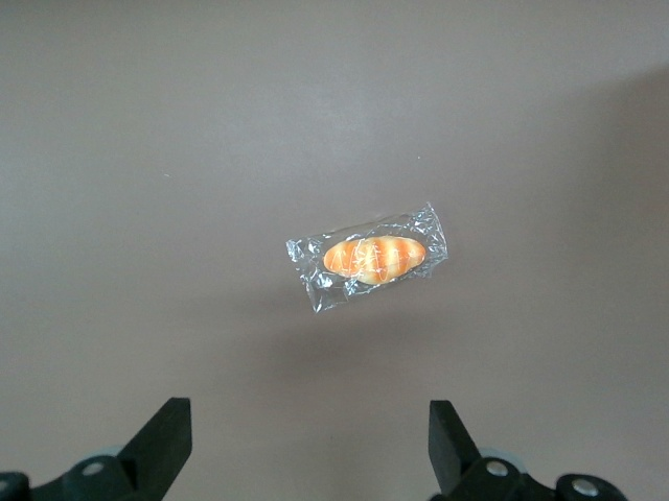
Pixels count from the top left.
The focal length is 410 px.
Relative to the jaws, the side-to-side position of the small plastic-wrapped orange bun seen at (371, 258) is 0.057 meters right.
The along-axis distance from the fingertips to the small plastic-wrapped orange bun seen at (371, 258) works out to 0.354 meters.
